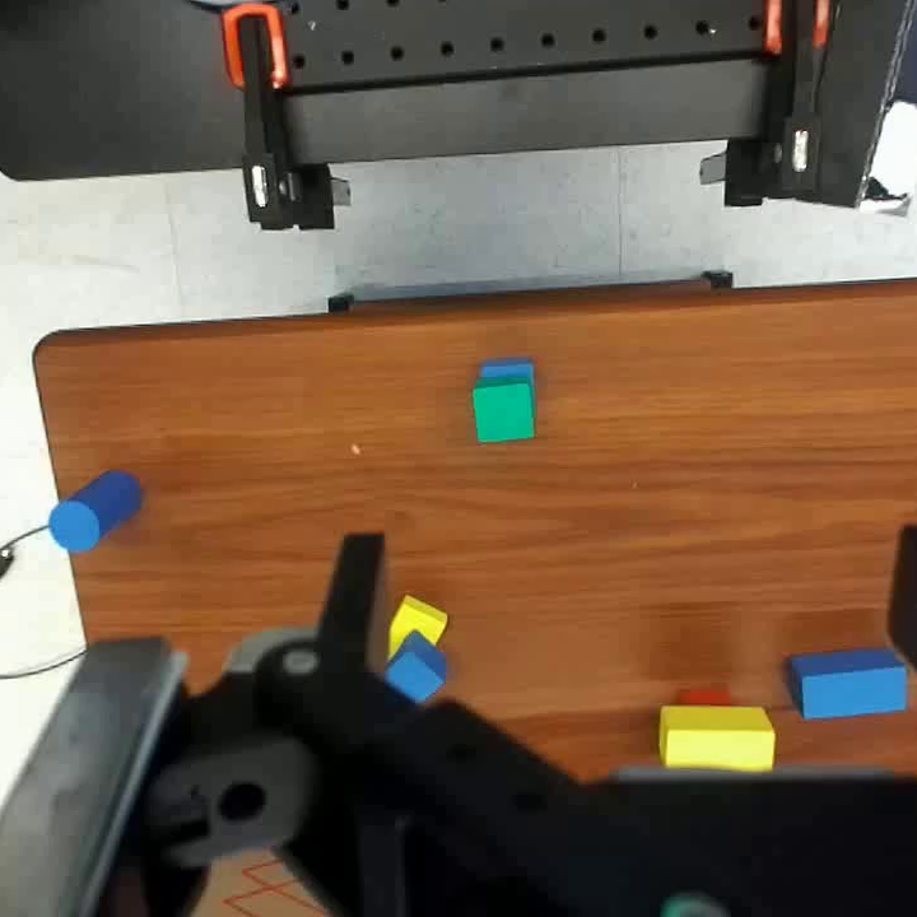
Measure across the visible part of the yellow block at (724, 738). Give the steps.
Actual span ≈ 6.5 cm
Edges: (659, 737), (774, 739)
Apparent span = √((774 − 659)² + (739 − 737)²) = 115 px
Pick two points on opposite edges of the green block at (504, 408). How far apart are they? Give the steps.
Actual span ≈ 3.3 cm
Edges: (502, 377), (506, 440)
Apparent span = √((506 − 502)² + (440 − 377)²) = 63 px
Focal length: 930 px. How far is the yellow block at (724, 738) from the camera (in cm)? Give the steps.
Depth = focal length × actual span ÷ apparent span = 930 × 6.5 ÷ 115 = 52.6 cm
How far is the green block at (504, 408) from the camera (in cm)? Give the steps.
Depth = focal length × actual span ÷ apparent span = 930 × 3.3 ÷ 63 = 48.7 cm
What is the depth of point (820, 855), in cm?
8.6
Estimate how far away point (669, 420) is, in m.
0.545
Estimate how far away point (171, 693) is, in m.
0.106
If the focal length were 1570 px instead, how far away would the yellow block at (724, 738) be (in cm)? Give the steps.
Depth = focal length × actual span ÷ apparent span = 1570 × 6.5 ÷ 115 = 88.7 cm
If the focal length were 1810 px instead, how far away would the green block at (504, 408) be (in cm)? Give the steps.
Depth = focal length × actual span ÷ apparent span = 1810 × 3.3 ÷ 63 = 94.8 cm
